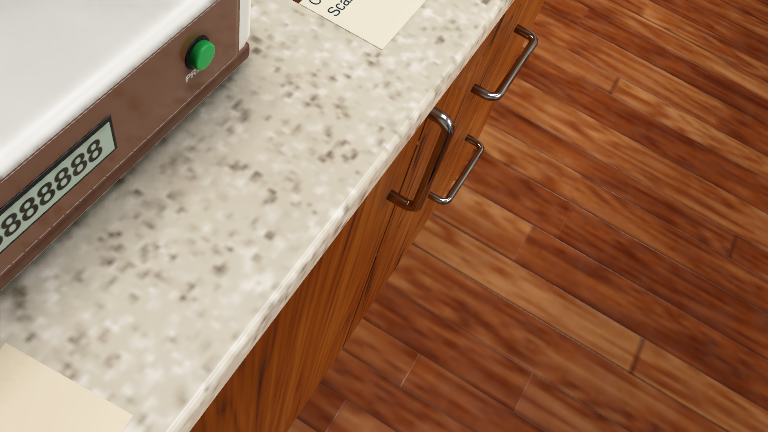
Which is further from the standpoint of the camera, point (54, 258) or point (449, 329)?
point (449, 329)

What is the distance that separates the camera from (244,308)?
1.252ft

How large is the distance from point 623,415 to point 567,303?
0.238 metres

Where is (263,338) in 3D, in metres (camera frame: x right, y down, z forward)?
(-0.093, 0.095, 0.548)

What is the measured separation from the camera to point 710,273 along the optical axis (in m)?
1.550

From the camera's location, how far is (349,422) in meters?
1.226

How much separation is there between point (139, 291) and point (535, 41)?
72.0cm

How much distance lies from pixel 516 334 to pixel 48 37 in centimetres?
116.5

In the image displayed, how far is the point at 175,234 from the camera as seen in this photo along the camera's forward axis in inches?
15.65

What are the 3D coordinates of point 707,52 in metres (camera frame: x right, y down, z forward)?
(0.899, -0.454, 1.961)

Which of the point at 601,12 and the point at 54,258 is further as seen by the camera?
the point at 601,12

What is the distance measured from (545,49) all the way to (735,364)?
2.921 ft

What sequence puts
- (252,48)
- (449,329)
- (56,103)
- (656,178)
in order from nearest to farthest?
(56,103), (252,48), (449,329), (656,178)

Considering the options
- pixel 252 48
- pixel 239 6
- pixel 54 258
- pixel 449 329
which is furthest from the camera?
pixel 449 329

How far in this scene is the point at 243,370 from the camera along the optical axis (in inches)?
21.42

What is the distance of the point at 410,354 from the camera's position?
1.315 m

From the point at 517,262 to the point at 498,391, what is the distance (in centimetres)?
28.7

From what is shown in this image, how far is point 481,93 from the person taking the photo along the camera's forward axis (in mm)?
883

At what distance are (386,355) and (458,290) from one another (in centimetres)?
20.8

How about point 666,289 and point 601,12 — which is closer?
point 666,289

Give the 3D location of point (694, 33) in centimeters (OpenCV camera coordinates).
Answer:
(87.8, -51.6, 199.6)

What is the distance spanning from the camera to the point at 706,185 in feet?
5.542

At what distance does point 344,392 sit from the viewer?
1253 mm
